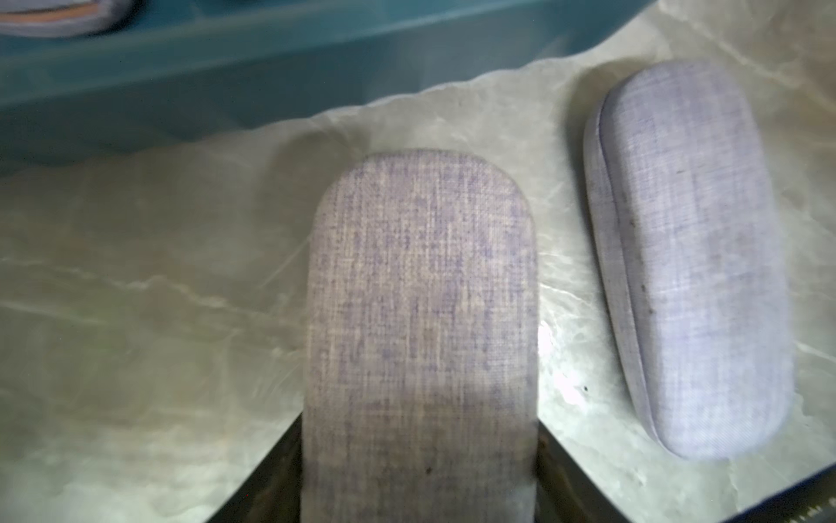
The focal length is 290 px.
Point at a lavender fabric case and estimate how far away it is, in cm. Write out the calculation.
Position in the image: (677, 177)
Edges: (657, 64), (725, 457)
Apparent span = √((725 − 657)² + (457 − 64)²) = 399 px
Physical span ≈ 15.3 cm
Depth = focal length × physical span ÷ apparent span = 290 × 15.3 ÷ 399 = 11.1 cm
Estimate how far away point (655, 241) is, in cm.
11.1
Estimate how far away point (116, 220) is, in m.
0.121
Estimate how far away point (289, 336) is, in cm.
13.0
